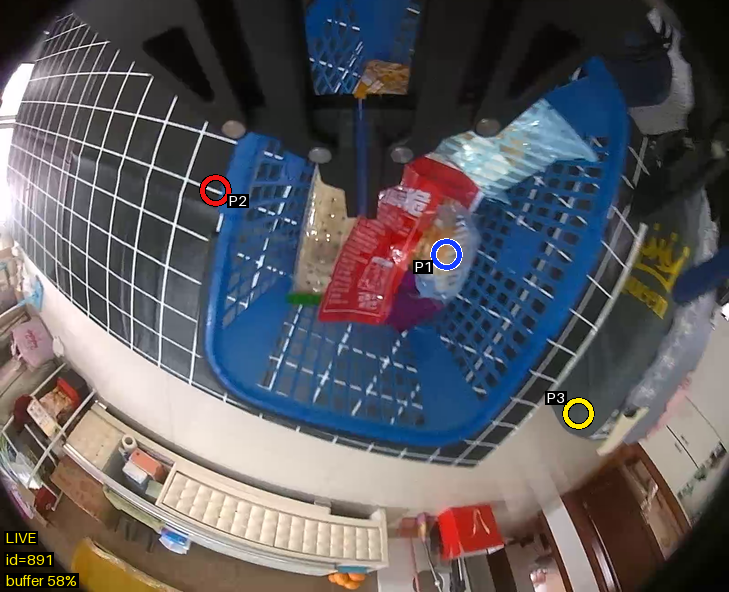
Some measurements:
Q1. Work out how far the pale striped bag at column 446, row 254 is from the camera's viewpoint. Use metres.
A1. 0.181 m

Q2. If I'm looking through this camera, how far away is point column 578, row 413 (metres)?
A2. 0.425 m

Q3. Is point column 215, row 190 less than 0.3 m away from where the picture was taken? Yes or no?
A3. Yes

